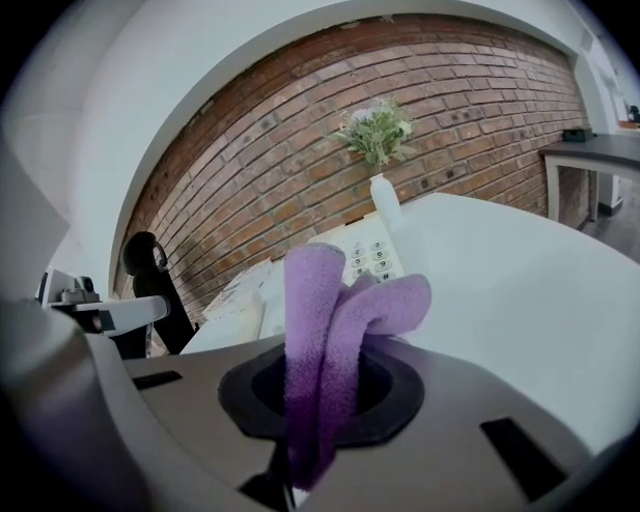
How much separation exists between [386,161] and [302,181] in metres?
0.275

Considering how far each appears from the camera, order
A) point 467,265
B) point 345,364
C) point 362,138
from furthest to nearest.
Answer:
point 362,138 > point 467,265 > point 345,364

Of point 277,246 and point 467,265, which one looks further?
point 277,246

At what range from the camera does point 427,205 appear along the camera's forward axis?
36.3 centimetres

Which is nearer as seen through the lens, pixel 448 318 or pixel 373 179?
pixel 448 318

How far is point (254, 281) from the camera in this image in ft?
1.456

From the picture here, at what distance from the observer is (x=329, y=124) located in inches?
15.84

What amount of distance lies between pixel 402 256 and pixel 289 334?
23.0cm

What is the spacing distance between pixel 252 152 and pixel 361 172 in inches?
14.96

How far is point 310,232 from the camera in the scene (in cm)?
55.6

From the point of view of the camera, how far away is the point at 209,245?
640 mm

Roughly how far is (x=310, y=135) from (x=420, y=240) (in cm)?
45.1

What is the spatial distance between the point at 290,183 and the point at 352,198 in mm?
211

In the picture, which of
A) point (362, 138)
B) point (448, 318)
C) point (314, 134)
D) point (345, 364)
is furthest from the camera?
point (314, 134)

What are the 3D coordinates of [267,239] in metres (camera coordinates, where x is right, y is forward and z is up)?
(-0.205, 0.590, 0.062)

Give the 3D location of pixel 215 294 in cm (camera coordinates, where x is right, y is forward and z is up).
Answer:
(-57.7, 76.7, -21.6)

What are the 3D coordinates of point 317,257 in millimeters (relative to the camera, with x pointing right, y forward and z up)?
(-1, 95, -1)

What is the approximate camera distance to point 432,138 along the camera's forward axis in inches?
14.44

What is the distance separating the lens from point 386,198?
368 mm

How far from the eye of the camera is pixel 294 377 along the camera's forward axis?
0.205 ft

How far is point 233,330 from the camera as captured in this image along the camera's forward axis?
29.7 cm

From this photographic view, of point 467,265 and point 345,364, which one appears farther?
point 467,265

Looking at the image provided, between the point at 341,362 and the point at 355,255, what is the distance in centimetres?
16.1
